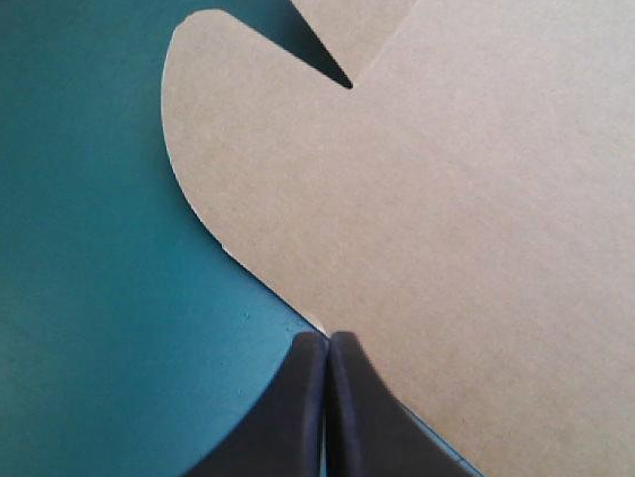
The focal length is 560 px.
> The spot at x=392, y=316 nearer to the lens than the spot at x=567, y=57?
yes
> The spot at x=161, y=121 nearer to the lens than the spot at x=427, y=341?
no
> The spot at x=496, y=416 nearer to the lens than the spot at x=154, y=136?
yes
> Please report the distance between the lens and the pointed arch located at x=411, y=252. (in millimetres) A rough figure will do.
The estimated depth of the pointed arch located at x=411, y=252 from the camera is 271 mm.
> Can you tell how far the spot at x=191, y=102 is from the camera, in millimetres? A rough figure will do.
The camera is separated from the spot at x=191, y=102 by 310 mm.
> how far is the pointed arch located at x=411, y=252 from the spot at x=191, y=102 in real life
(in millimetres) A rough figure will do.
The pointed arch located at x=411, y=252 lies at a distance from the spot at x=191, y=102 of about 147 mm.
